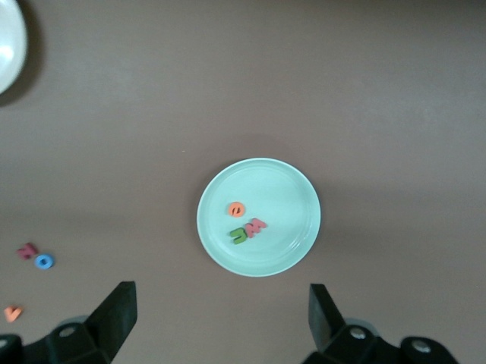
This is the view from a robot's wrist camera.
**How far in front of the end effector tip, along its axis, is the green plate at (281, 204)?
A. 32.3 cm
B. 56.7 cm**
A

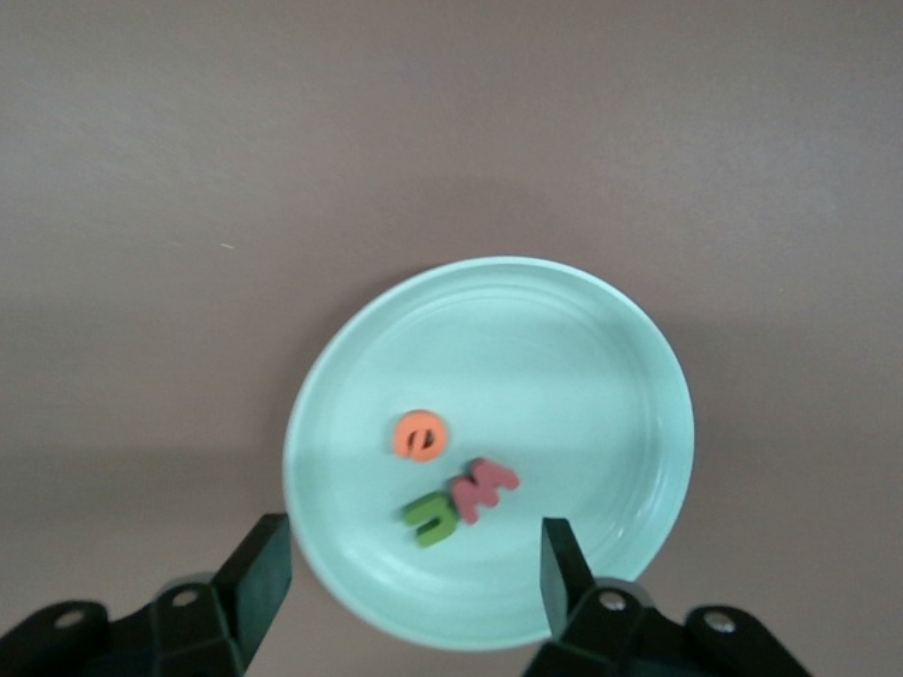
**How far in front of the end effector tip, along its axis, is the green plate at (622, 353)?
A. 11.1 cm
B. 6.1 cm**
A

